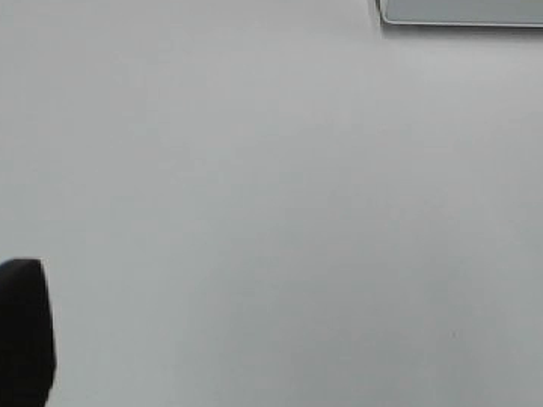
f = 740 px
**Estimate depth: the point at [352, 186].
a: 4.1 inches
b: 10.8 inches
c: 17.6 inches
d: 6.6 inches**
c

**Estimate depth: the point at [27, 397].
a: 4.6 inches
b: 7.8 inches**
a

**Estimate depth: the point at [41, 204].
a: 17.4 inches
b: 8.5 inches
c: 35.4 inches**
a

**Estimate depth: the point at [344, 320].
a: 15.6 inches
b: 22.2 inches**
a

